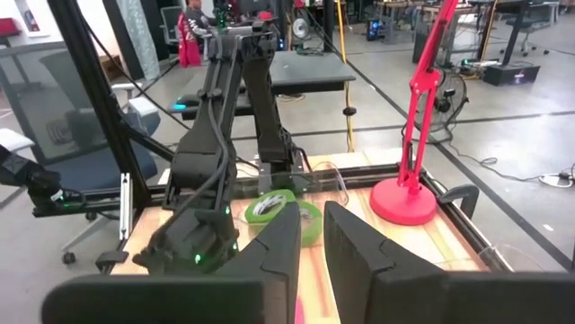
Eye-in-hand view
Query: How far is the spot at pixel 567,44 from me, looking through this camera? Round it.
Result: 501 cm
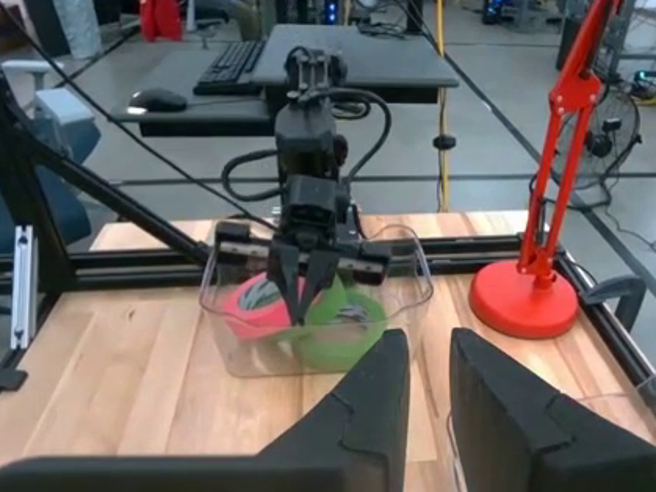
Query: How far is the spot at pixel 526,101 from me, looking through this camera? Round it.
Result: 427 cm
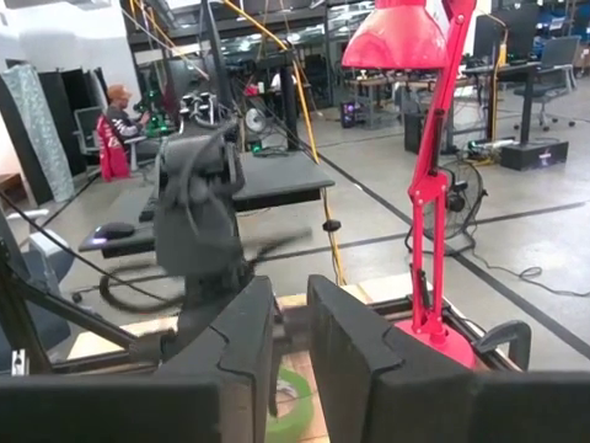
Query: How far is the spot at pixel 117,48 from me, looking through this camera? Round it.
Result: 528 cm
